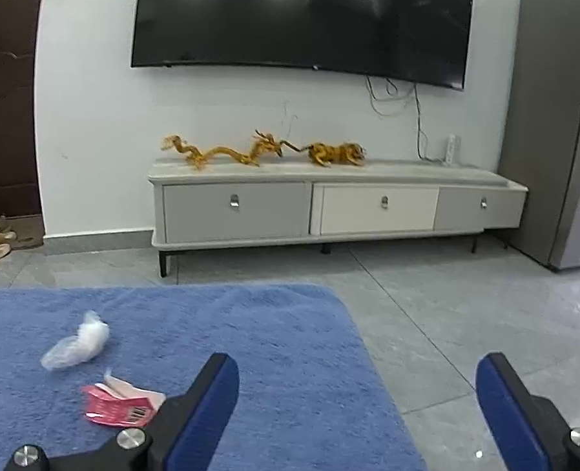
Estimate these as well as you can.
Say how much deeper the point at (560,272) sits than the red paper wrapper near (122,406).
A. 5 ft
B. 3 ft
Answer: A
Say how much deeper the point at (505,216) sits than the blue fleece blanket near (248,462).
A. 5 ft
B. 8 ft
Answer: A
Say how much deeper the point at (398,90) sits than the point at (274,10). Answer in feet. No need to be exact.
Answer: 1 ft
If you measured straight from the red paper wrapper near (122,406) to the point at (307,62) with a ruler, what would you get?
A. 5 ft
B. 3 ft
Answer: A
